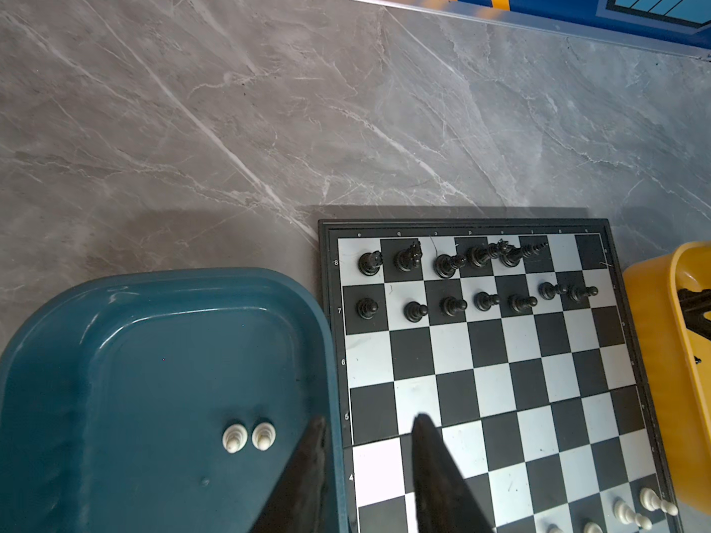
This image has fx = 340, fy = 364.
Operator: Rotating the image by a half turn, which half holds the dark blue plastic tray at [149, 357], left or right?
Robot: right
Operator: Where should a robot be, right or left of the dark blue plastic tray at [149, 357], to pull it away from the side edge of the picture it's nearest?
Robot: right
